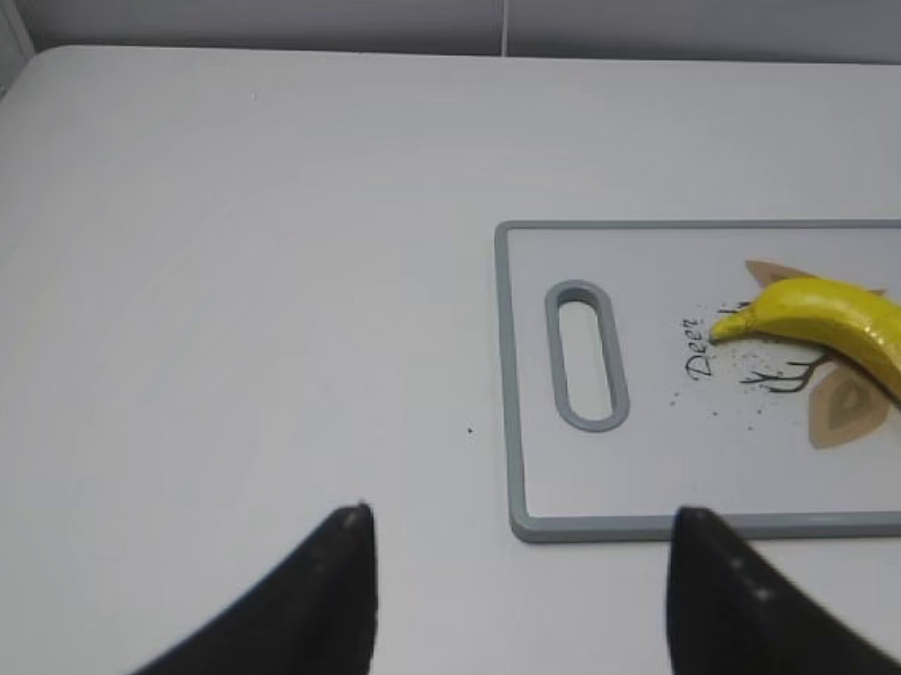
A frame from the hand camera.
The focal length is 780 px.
How far away does the cutting board at (769,432) sit from the point where this was shot? No need to be exact.
411 millimeters
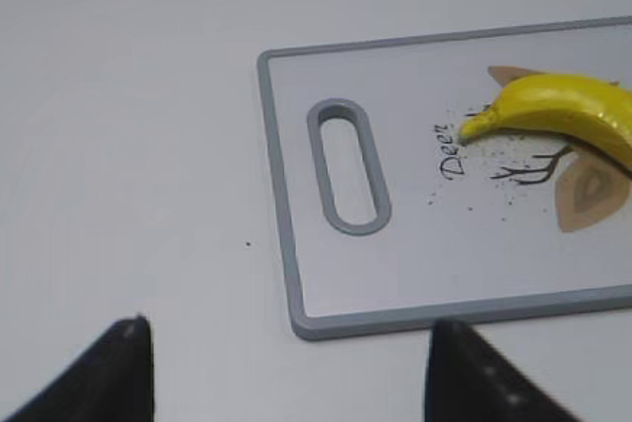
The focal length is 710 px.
How far away does the board at (461,240) sit from the point where this was shot? No need to be exact.
402 millimeters
